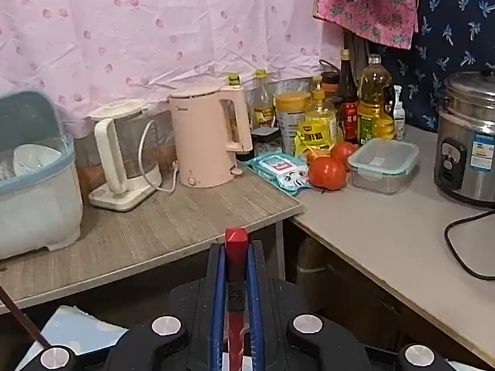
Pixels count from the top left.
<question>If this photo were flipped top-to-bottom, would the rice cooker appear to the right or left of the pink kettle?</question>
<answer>right</answer>
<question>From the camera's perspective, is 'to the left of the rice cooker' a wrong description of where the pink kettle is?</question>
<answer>no</answer>
